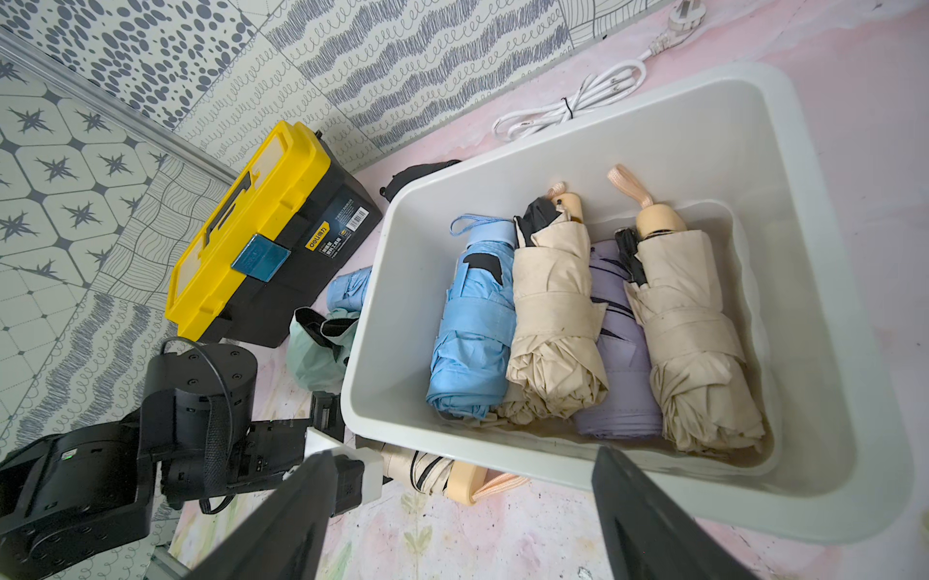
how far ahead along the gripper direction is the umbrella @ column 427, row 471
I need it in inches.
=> 5.5
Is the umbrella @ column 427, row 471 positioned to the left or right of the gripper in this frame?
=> left
